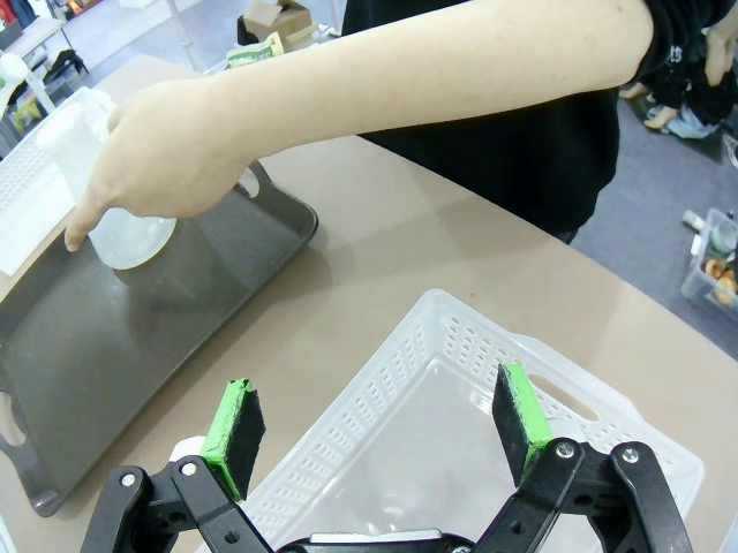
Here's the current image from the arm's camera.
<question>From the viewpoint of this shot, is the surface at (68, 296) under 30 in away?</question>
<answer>Yes.</answer>
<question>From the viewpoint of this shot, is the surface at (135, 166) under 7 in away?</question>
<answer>No.</answer>
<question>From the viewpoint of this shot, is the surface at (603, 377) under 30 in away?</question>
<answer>Yes.</answer>
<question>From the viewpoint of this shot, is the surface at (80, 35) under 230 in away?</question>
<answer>Yes.</answer>
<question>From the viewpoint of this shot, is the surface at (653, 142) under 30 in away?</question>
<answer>No.</answer>
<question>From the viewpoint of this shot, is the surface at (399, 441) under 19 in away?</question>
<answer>Yes.</answer>
